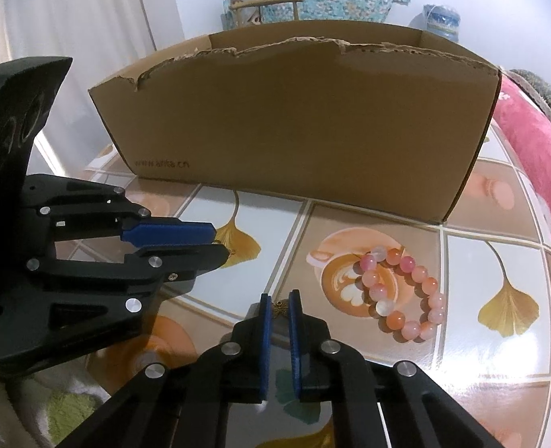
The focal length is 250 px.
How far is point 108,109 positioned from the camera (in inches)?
6.46

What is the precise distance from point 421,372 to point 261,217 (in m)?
0.138

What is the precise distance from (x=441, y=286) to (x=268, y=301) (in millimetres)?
102

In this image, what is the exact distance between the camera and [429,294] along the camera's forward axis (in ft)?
0.374

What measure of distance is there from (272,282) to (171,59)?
5.90 inches

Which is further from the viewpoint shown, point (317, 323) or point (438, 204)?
point (438, 204)

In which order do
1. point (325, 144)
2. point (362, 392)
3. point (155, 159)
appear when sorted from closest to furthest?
point (362, 392)
point (325, 144)
point (155, 159)

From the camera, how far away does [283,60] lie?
10.3 cm

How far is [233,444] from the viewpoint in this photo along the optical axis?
8.1cm

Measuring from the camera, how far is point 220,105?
0.137 metres

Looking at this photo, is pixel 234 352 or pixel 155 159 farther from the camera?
pixel 155 159

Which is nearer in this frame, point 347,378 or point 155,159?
point 347,378

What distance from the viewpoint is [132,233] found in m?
0.122

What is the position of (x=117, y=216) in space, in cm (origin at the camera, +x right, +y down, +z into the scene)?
(-9.1, -0.6, 12.2)

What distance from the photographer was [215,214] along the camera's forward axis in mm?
181

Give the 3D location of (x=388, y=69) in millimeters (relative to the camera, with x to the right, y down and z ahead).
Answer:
(51, -72, 89)

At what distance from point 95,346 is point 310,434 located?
0.100 m

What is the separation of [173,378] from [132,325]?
3.1 centimetres

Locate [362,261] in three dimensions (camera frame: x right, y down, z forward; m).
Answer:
(0.049, 0.021, 0.133)

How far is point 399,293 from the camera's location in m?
0.122

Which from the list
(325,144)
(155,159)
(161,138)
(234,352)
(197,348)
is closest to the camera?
(234,352)

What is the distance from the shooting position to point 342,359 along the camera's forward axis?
2.76 inches

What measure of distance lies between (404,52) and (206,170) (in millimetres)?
162
